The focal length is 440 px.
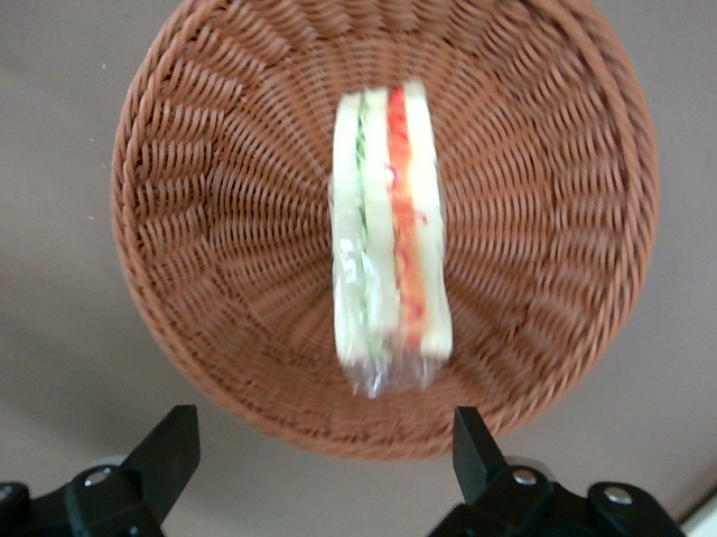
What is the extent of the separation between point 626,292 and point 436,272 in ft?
0.390

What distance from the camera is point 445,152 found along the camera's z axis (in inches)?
10.39

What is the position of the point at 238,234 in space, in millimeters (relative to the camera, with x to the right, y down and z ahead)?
(-81, -26, 285)

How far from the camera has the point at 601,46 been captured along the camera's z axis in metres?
0.201

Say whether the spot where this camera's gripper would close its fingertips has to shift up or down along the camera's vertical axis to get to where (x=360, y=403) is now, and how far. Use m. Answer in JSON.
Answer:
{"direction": "down", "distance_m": 0.036}

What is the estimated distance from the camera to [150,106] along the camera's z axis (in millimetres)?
225

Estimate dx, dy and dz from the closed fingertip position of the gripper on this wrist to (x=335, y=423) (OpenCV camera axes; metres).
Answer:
(-0.005, 0.045, 0.120)

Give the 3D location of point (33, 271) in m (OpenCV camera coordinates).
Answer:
(-0.238, -0.002, 0.313)

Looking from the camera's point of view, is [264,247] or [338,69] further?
[264,247]

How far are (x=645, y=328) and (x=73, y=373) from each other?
0.423 meters

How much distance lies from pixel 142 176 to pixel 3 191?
5.33 inches

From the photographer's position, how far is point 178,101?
9.31 inches

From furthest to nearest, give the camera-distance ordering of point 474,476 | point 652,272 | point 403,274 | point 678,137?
point 652,272
point 678,137
point 403,274
point 474,476

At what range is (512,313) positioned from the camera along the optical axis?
0.283 m

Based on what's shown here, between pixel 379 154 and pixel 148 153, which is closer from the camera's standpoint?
pixel 379 154

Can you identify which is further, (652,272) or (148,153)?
(652,272)

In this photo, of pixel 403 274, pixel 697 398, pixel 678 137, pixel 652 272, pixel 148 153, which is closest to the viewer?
pixel 403 274

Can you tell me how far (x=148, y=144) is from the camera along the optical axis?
238mm

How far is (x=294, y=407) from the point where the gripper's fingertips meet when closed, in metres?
0.130

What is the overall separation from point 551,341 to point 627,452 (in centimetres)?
14.2

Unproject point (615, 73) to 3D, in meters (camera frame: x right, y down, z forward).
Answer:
(0.120, -0.095, 0.203)

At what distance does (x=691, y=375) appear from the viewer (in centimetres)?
30.4

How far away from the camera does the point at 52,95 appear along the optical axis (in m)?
0.278

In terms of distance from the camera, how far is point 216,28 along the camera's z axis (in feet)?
0.723

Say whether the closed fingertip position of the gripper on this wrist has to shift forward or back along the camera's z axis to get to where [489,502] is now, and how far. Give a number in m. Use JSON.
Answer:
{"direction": "back", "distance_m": 0.069}

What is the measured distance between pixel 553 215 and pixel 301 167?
158 mm

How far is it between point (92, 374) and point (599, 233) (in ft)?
1.206
